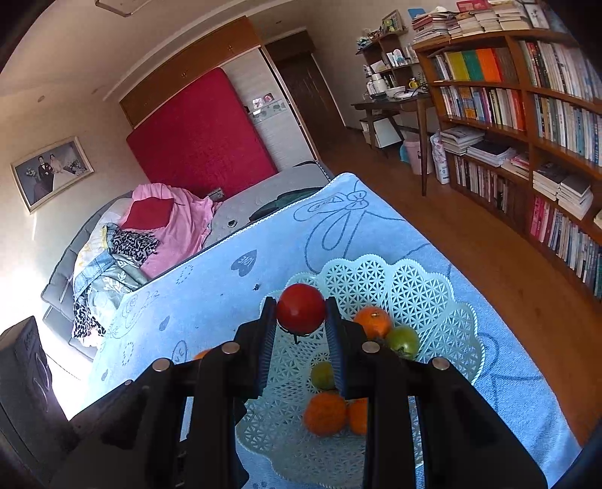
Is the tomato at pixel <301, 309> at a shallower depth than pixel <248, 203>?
Yes
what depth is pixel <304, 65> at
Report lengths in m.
4.131m
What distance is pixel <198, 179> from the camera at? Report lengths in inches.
115.9in
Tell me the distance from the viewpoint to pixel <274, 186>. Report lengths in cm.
195.5cm
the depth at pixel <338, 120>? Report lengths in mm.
4827mm
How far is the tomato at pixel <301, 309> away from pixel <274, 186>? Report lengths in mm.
1931mm
